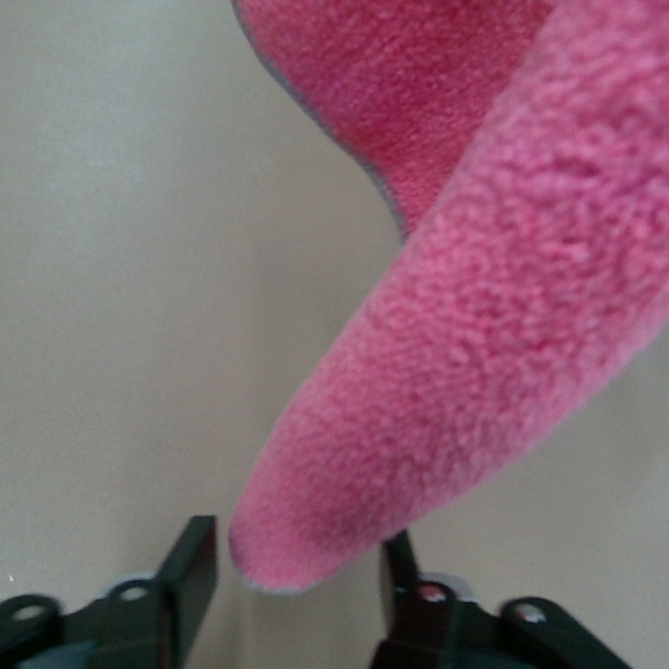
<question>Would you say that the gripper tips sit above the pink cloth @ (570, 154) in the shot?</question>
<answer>No.</answer>
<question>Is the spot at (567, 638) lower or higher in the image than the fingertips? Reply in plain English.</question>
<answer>The spot at (567, 638) is lower in the image.</answer>
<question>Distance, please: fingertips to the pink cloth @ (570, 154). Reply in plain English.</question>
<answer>My estimate: 131 mm.</answer>
